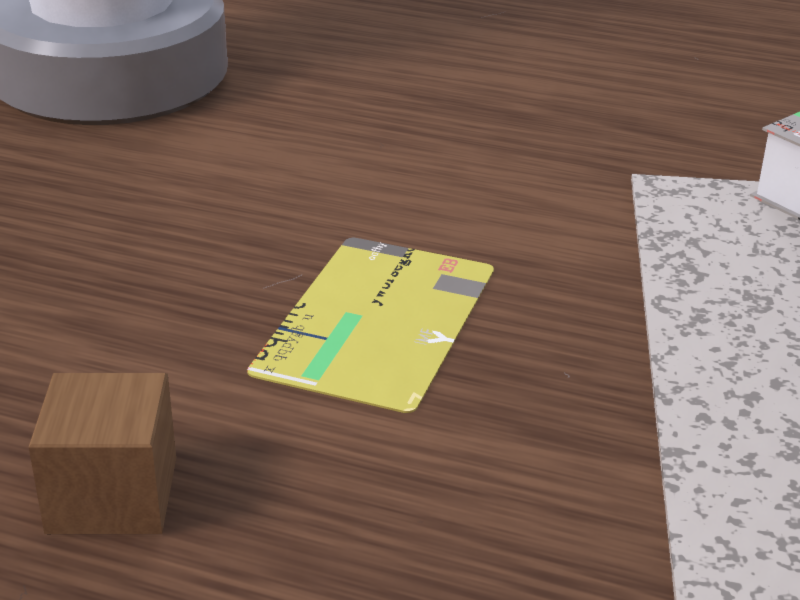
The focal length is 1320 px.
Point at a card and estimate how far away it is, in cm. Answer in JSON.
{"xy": [374, 325], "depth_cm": 41.9}
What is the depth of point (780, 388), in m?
0.392
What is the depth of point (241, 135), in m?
0.530
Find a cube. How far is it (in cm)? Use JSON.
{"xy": [104, 453], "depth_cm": 32.4}
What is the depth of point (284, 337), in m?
0.413
